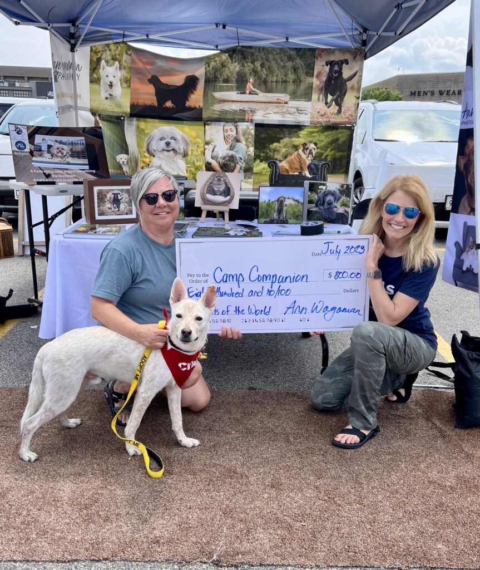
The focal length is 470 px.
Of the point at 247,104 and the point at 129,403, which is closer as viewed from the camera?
the point at 129,403

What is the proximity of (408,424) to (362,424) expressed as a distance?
0.39 metres

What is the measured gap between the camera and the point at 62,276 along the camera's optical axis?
327 cm

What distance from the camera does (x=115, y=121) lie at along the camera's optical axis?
4.99 meters

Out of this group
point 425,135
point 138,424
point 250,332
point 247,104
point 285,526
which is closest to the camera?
point 285,526

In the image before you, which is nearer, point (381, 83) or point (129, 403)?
point (129, 403)

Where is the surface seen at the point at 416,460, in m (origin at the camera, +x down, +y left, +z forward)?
(0.96, -0.96, 2.54)

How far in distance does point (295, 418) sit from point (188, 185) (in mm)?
2706

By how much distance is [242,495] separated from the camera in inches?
87.7

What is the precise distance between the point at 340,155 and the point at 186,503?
4.05 metres

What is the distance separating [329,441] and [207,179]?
2291 millimetres

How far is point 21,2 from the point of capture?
402cm

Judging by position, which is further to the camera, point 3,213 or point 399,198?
point 3,213

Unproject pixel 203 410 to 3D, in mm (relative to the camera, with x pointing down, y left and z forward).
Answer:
(806, 236, 2990)

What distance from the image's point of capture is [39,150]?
3.86 m

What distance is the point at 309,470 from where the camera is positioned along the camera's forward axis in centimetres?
243

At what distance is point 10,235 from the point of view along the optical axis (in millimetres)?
6539

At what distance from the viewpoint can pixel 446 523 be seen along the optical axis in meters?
2.09

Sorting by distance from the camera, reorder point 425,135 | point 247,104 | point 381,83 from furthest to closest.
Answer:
point 381,83
point 425,135
point 247,104

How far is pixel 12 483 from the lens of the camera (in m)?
2.24

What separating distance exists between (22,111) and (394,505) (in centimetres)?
838

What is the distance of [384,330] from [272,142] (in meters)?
3.03

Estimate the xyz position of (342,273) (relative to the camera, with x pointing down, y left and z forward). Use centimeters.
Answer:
(-8, -64, 293)
